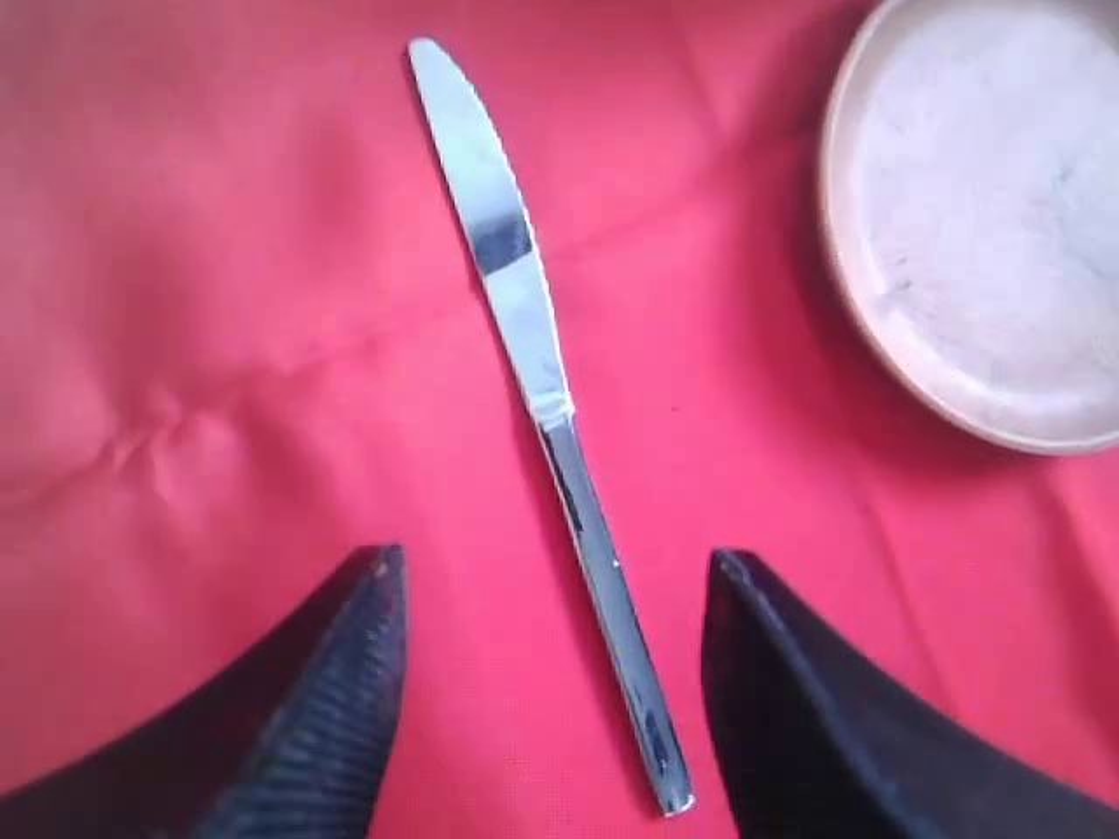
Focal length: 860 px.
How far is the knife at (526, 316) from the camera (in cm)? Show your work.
Actual span ≈ 20.8 cm
Opposite edges: (433, 41), (693, 803)
Span in the image = sqrt((693 - 433)^2 + (803 - 41)^2) = 805 px
Distance from the camera = focal length * actual span / span in the image = 860 * 20.8 / 805 = 22.2 cm
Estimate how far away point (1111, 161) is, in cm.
26.4
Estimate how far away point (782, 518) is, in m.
0.239
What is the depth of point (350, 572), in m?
0.104
